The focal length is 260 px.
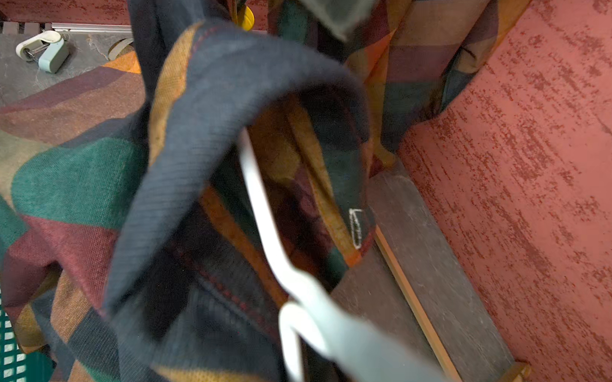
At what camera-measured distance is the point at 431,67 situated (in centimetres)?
36.1

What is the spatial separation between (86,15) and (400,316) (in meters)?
0.823

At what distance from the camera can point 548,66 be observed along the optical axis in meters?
0.357

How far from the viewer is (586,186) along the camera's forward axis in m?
0.352

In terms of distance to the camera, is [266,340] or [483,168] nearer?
[266,340]

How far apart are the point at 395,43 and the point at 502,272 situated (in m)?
0.402

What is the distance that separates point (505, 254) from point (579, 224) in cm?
11.1

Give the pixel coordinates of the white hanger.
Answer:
[265,223]

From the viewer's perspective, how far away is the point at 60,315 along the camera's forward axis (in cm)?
12.8

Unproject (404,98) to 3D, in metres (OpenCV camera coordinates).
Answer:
(0.151, -0.135, 0.398)

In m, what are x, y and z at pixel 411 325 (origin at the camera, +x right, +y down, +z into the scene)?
(0.171, 0.205, 0.441)

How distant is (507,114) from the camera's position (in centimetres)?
40.9

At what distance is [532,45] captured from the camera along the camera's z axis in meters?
0.366

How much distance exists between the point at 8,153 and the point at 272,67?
156 mm

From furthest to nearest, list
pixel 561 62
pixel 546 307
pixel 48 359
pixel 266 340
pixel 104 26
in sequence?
pixel 104 26, pixel 546 307, pixel 561 62, pixel 48 359, pixel 266 340

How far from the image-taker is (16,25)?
16.81 inches

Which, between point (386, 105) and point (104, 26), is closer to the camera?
point (386, 105)

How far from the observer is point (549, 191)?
386 mm
